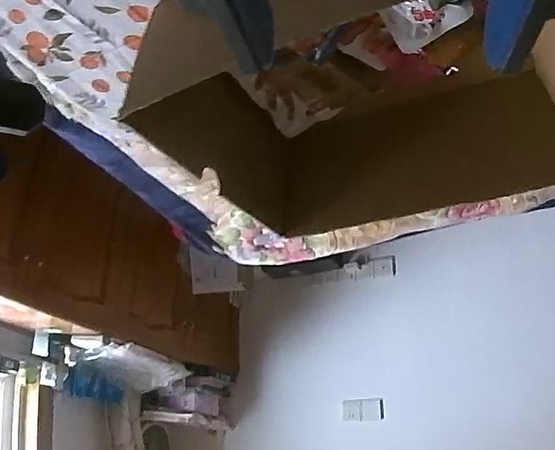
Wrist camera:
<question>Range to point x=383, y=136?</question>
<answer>about 0.5 m</answer>
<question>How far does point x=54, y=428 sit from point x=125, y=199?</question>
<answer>about 1.0 m</answer>
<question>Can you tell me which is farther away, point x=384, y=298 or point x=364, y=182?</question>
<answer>point x=384, y=298</answer>
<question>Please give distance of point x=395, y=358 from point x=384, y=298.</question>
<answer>about 0.3 m</answer>
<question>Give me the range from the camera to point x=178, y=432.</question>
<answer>about 2.4 m</answer>
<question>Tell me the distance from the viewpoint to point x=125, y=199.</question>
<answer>about 1.9 m</answer>
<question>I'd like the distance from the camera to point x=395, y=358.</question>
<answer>about 2.0 m</answer>
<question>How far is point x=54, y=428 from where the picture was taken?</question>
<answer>about 1.8 m</answer>
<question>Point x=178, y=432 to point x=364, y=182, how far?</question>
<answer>about 2.3 m</answer>
